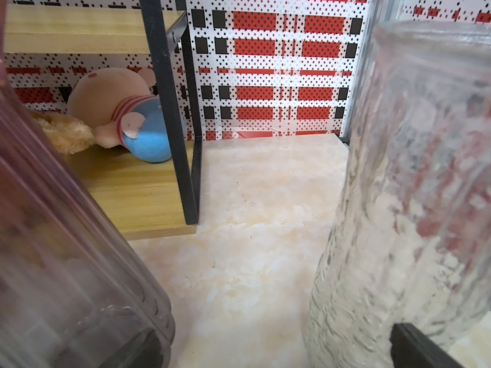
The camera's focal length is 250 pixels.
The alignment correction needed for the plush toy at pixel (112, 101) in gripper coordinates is 0.22 m left and 0.06 m up.
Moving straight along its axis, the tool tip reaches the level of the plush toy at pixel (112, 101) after 0.28 m.
